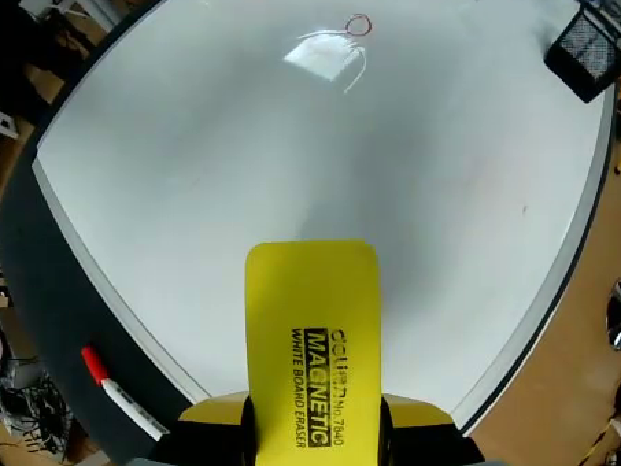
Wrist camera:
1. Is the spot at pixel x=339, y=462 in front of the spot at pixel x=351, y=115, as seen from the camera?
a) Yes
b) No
a)
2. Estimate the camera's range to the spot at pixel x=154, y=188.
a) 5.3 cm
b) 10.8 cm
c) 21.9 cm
c)
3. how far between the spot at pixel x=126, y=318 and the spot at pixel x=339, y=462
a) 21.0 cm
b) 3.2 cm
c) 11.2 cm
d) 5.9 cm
a)
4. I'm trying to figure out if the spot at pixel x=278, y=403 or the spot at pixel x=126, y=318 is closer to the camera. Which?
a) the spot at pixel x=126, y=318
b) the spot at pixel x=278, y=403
b)
